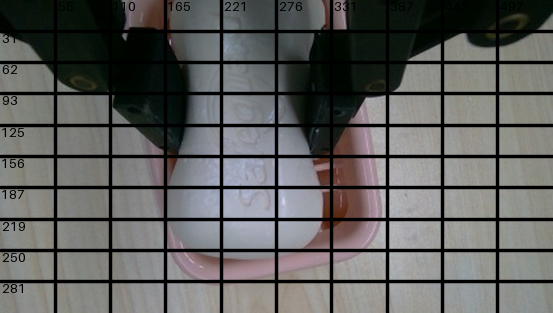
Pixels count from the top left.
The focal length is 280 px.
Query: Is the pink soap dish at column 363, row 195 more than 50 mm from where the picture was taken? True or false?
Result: true
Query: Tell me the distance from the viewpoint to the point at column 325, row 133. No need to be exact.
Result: 77 mm
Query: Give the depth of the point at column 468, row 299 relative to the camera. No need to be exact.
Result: 148 mm
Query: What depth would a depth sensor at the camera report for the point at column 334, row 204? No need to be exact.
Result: 117 mm
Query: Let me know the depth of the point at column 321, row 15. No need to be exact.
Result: 81 mm
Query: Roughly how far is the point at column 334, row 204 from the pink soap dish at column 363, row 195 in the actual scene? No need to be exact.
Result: 13 mm
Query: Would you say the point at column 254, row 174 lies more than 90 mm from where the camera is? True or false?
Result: false
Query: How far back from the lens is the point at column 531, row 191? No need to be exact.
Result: 149 mm
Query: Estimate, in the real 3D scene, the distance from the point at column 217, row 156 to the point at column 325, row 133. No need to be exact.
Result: 29 mm
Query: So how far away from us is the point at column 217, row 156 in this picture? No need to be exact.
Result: 69 mm
